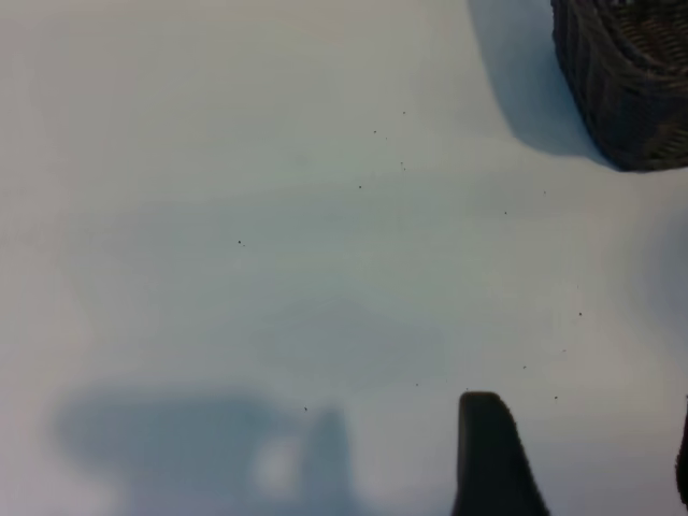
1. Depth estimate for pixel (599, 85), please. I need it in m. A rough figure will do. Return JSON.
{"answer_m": 0.41}
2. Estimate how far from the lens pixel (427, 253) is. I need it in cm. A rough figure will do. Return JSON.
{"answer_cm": 41}
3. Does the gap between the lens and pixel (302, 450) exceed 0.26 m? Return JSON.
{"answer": true}
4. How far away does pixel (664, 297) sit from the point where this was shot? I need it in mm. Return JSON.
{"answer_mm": 395}
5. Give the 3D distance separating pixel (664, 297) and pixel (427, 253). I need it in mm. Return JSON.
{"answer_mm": 169}
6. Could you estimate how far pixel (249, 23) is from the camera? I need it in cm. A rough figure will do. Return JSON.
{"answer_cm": 54}
